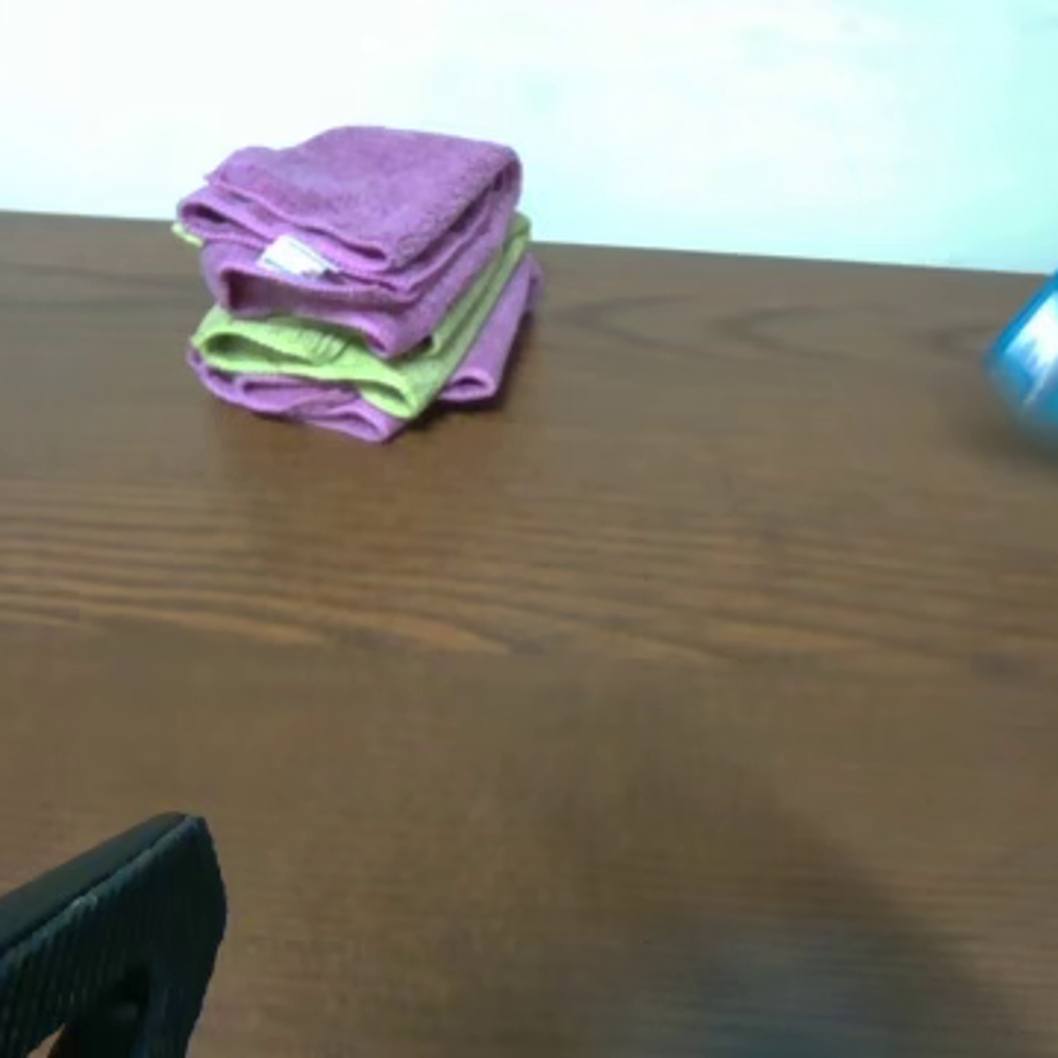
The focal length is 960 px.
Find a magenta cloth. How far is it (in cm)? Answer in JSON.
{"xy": [392, 195], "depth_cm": 39.9}
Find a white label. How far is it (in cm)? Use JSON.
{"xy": [286, 260], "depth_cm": 35.7}
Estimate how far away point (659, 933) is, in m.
0.250
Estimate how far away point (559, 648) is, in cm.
32.7
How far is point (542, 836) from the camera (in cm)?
27.0
